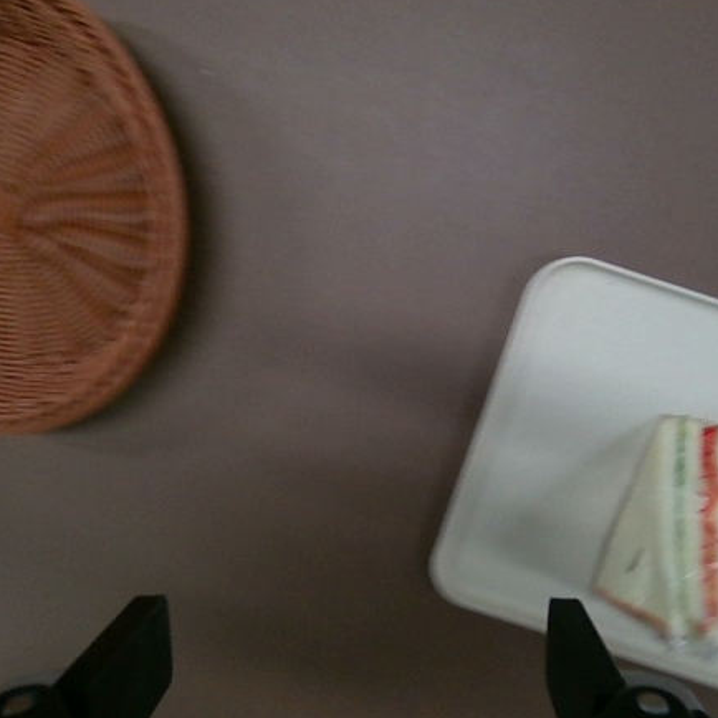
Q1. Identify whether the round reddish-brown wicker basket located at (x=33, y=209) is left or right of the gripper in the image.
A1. It's left for the round reddish-brown wicker basket located at (x=33, y=209).

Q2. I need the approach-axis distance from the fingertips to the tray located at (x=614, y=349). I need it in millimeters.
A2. 276 mm forward.

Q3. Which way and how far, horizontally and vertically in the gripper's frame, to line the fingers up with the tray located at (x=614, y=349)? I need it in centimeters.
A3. The alignment correction needed for the tray located at (x=614, y=349) in the gripper frame is 15.0 cm right and 4.1 cm up.

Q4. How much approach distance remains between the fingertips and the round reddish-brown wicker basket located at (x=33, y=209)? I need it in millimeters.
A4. 295 mm forward.

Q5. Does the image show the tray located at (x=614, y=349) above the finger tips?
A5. Yes.

